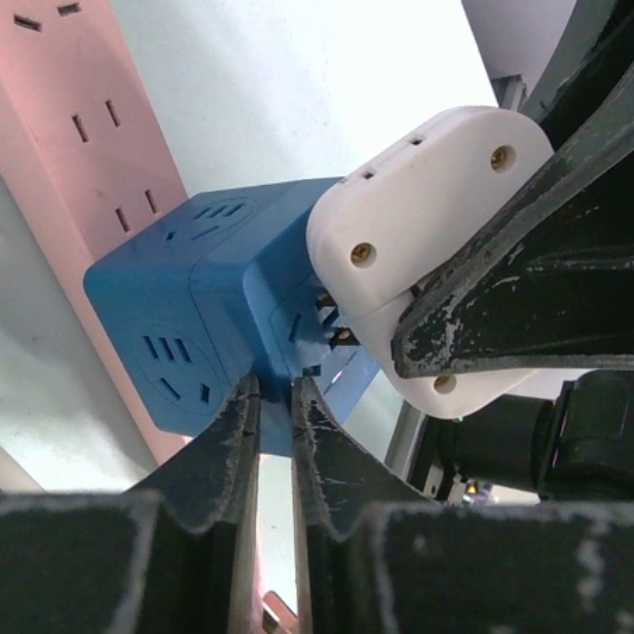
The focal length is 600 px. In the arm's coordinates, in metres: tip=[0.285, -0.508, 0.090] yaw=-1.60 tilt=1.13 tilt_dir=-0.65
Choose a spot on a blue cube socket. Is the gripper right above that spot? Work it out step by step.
Blue cube socket: pixel (206, 290)
Going straight down, the gripper lands at: (174, 375)
Error right in the image ~ -0.016 m (measured in the arm's xy plane; from this camera angle, the point appears right of the landing spot)
Error up in the image ~ 0.025 m
Image right, in the arm's axes = (cos(yaw), sin(yaw)) = (cos(-1.60), sin(-1.60)) = (-0.029, -1.000)
Image up, in the arm's axes = (-sin(yaw), cos(yaw)) = (1.000, -0.029)
Move = error right * image right + error up * image up = -0.016 * (-0.029, -1.000) + 0.025 * (1.000, -0.029) = (0.025, 0.015) m
Goal = tip + move = (0.285, -0.508) + (0.025, 0.015) = (0.310, -0.493) m
Length of the move = sqrt(0.025**2 + 0.015**2) = 0.029 m
Lined up (within 0.02 m)? 0.029 >= 0.02, so no
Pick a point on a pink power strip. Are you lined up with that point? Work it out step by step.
Pink power strip: pixel (20, 30)
Going straight down, the gripper lands at: (174, 375)
Error right in the image ~ -0.037 m
Error up in the image ~ 0.091 m
Image right, in the arm's axes = (cos(yaw), sin(yaw)) = (cos(-1.60), sin(-1.60)) = (-0.029, -1.000)
Image up, in the arm's axes = (-sin(yaw), cos(yaw)) = (1.000, -0.029)
Move = error right * image right + error up * image up = -0.037 * (-0.029, -1.000) + 0.091 * (1.000, -0.029) = (0.092, 0.034) m
Goal = tip + move = (0.285, -0.508) + (0.092, 0.034) = (0.377, -0.474) m
Length of the move = sqrt(0.092**2 + 0.034**2) = 0.098 m
Lined up (within 0.02 m)? 0.098 >= 0.02, so no
